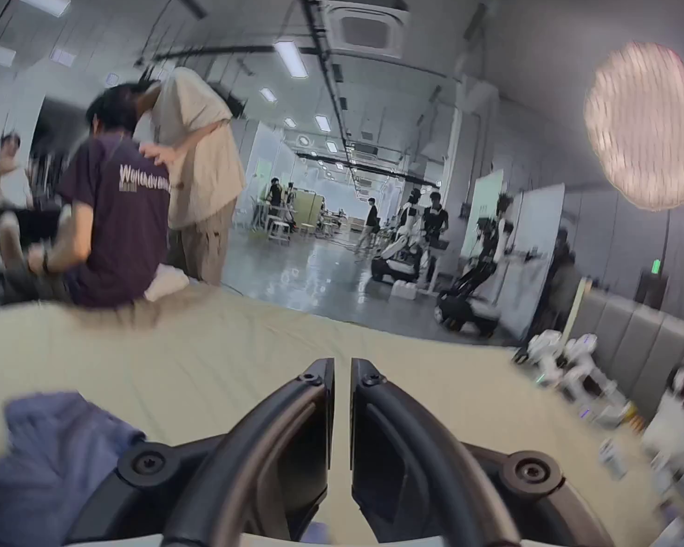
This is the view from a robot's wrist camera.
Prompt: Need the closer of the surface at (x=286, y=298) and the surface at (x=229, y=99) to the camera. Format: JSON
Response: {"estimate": "surface at (x=286, y=298)"}

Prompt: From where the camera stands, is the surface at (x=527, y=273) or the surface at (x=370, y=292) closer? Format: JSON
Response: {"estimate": "surface at (x=527, y=273)"}

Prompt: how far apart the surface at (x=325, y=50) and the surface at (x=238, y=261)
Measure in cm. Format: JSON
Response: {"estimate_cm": 390}

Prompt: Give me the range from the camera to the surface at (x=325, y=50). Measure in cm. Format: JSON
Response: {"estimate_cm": 348}

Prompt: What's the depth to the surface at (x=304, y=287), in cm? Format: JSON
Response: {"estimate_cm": 307}

